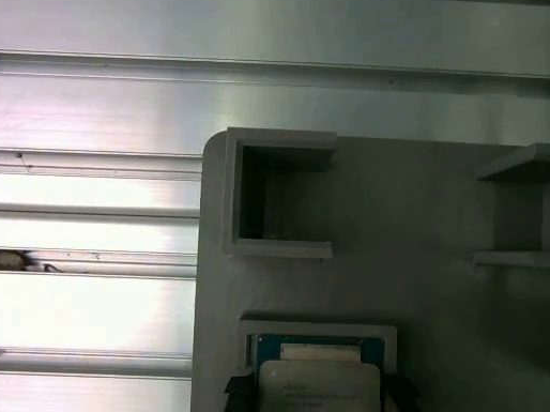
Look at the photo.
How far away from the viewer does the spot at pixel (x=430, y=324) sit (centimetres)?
15.9 centimetres.
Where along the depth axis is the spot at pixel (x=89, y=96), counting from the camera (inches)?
6.9 inches.
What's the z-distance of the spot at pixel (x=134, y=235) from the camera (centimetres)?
17.2 centimetres.
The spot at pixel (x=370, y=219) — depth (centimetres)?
16.3 centimetres.
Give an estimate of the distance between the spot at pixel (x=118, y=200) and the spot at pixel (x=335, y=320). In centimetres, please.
9.8 centimetres.
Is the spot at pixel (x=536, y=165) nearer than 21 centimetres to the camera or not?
Yes.
